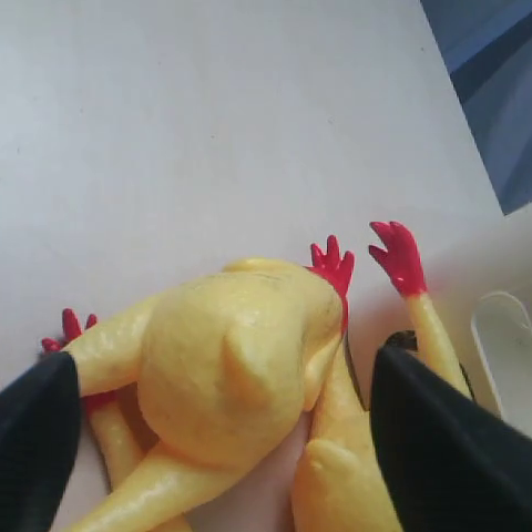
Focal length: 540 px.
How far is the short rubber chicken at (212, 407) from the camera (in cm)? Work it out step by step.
Physical size ~ 8.7 cm
Opposite edges: (207, 276), (216, 496)
Size in pixels = sqrt((216 - 207)**2 + (496 - 276)**2) = 220 px
Depth = focal length * physical size / size in pixels = 540 * 8.7 / 220 = 21.4 cm
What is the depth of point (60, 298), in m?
0.253
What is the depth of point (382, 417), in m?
0.114
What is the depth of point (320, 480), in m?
0.229
